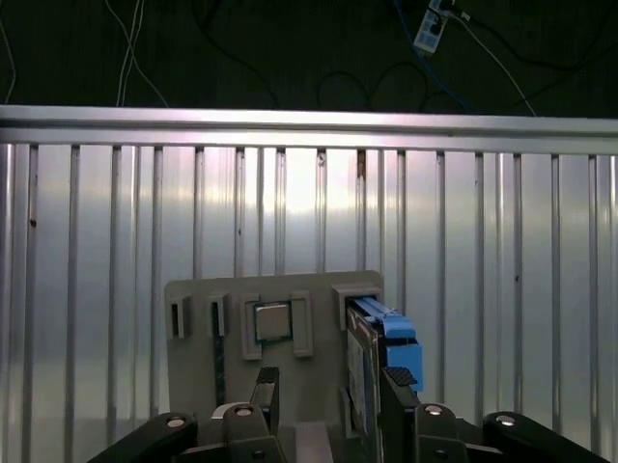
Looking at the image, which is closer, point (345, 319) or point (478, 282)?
point (345, 319)

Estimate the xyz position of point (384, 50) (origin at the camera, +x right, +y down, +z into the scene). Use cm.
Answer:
(25.1, -59.6, 122.4)

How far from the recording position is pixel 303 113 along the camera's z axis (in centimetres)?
37.0

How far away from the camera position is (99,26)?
1195mm

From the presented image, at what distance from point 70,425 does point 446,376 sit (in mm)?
370

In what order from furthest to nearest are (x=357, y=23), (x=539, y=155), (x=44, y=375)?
(x=357, y=23)
(x=539, y=155)
(x=44, y=375)

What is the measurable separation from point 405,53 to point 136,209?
113.1 cm

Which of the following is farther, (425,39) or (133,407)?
(425,39)

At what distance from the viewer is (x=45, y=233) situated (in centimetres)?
36.8

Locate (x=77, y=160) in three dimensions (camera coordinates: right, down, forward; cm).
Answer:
(-22.5, -7.4, 37.4)

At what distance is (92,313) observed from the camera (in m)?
0.366

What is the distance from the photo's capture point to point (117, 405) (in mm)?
364

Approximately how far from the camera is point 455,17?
1245 mm

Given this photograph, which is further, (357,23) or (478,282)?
(357,23)

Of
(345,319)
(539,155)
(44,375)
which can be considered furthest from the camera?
(539,155)

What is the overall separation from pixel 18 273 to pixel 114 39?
110.9 cm

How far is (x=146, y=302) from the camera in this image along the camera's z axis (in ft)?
1.209

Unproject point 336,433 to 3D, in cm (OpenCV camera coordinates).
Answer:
(2.9, 18.9, 36.5)

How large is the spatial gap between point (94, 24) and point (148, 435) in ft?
4.782

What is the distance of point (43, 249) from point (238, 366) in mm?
220

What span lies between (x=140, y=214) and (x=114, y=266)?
57mm

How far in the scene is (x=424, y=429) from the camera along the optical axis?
0.324 ft

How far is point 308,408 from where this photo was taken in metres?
0.364
